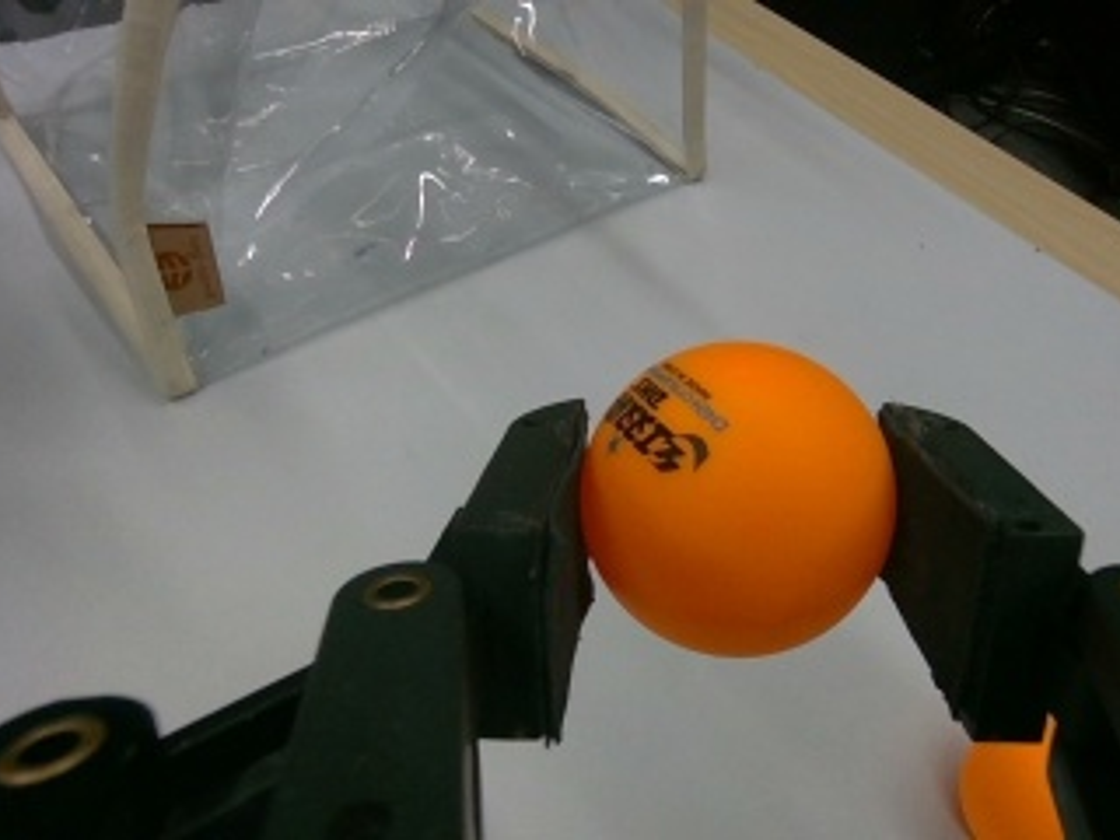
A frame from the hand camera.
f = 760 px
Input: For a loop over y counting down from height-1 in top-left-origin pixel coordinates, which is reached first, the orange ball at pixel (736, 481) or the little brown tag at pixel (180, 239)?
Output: the orange ball
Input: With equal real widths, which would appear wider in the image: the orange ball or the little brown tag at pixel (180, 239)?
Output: the orange ball
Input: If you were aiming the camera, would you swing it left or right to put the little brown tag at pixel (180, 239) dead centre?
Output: left
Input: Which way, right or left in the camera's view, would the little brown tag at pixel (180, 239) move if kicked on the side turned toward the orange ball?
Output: left
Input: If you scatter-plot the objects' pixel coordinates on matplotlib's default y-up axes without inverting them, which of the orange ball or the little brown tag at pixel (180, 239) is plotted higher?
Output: the orange ball
